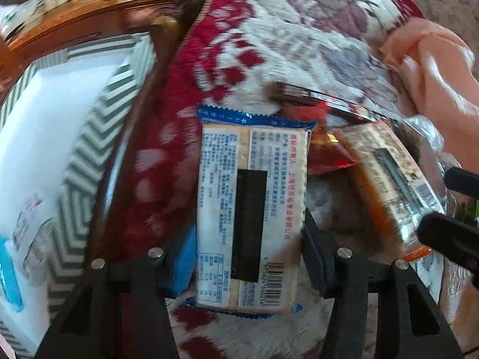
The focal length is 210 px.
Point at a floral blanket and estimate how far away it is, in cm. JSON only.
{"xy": [302, 39], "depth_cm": 23.4}
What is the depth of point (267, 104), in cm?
17.6
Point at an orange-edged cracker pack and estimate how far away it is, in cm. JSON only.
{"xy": [386, 180], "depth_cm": 11.6}
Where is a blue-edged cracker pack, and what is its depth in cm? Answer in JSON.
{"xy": [252, 207], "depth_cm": 9.7}
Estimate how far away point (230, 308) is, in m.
0.091
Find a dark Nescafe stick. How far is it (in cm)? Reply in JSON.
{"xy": [319, 96], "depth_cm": 17.7}
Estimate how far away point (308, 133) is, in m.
0.103
